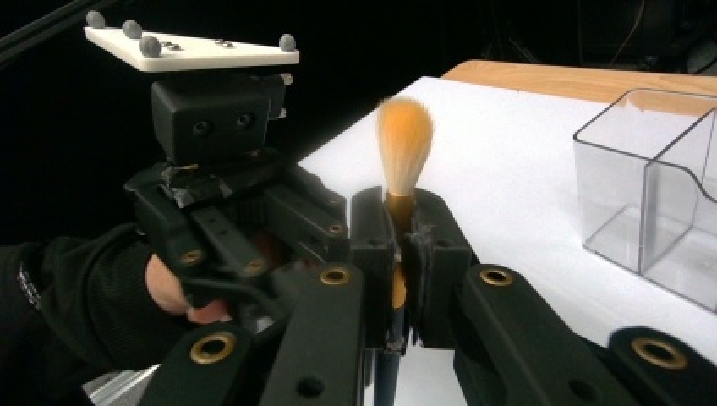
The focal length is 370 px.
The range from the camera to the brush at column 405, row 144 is 0.08 metres.
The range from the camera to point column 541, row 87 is 0.50 metres.
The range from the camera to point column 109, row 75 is 0.87 metres.
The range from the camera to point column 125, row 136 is 0.93 metres.
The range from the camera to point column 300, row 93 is 1.19 metres.
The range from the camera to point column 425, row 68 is 1.44 metres.
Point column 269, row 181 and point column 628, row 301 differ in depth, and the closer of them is point column 269, row 181.
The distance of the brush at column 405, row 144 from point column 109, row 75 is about 1.03 metres.
